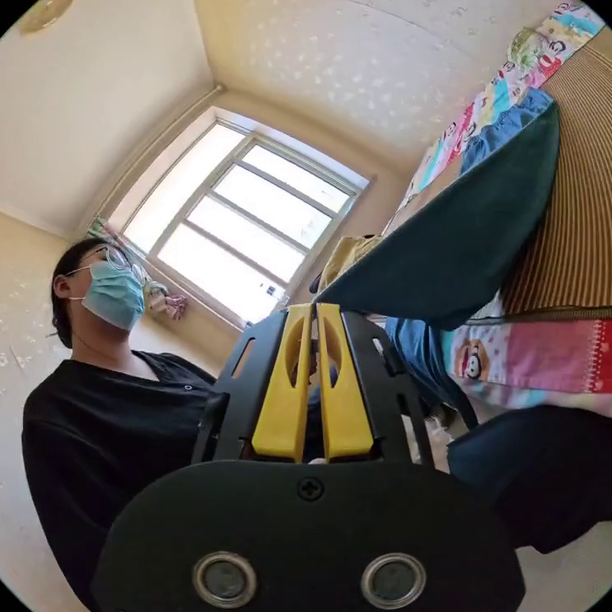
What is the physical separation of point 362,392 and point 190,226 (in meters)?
2.393

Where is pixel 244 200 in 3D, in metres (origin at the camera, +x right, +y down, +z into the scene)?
(-0.605, -1.028, 2.084)

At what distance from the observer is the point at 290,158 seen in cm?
213.0

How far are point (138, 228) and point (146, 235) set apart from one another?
0.494 feet

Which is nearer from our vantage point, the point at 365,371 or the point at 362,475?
the point at 362,475

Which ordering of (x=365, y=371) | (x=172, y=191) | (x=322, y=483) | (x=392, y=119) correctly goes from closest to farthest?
(x=322, y=483) < (x=365, y=371) < (x=392, y=119) < (x=172, y=191)

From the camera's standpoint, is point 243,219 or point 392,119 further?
point 243,219

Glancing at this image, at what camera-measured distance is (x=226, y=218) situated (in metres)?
2.057

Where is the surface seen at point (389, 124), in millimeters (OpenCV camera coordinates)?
(687, -1523, 1517)

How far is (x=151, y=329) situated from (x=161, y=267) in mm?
636

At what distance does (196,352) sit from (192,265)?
2.620 feet

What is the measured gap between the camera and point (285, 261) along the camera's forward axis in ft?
6.675

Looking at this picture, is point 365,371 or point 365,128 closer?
point 365,371

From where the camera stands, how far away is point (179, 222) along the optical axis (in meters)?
2.007

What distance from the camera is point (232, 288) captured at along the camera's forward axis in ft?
6.457

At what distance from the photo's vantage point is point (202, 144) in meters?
2.119

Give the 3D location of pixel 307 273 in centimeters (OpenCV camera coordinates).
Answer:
(1.3, -27.1, 193.6)

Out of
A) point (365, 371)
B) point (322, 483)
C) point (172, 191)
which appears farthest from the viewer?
point (172, 191)

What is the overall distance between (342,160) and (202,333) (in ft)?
6.655

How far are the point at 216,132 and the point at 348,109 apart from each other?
156.0 centimetres

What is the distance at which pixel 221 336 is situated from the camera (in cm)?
184.1

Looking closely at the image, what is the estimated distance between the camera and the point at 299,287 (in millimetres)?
1913

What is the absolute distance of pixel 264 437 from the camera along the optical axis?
60mm
